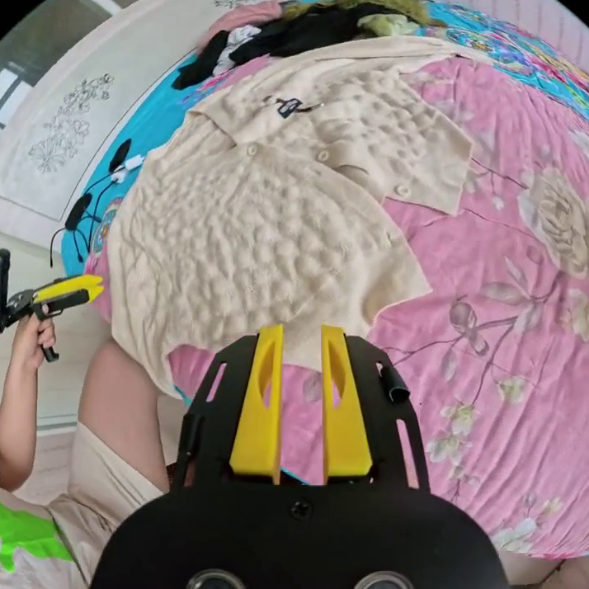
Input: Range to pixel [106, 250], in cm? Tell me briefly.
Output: The distance between the lens and pixel [106, 250] is 39.2 cm.
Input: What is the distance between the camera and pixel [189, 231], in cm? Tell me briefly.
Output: The z-distance from the camera to pixel [189, 231] is 28.7 cm.
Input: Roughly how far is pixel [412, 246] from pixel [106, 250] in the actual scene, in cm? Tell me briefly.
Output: As the crow flies, pixel [412, 246] to pixel [106, 250] is 54.3 cm.
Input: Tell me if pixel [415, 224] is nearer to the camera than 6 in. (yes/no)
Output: No.
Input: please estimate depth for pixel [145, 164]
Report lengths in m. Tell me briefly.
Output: In this image, the depth of pixel [145, 164] is roughly 0.385 m.
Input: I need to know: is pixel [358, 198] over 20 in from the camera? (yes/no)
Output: No.
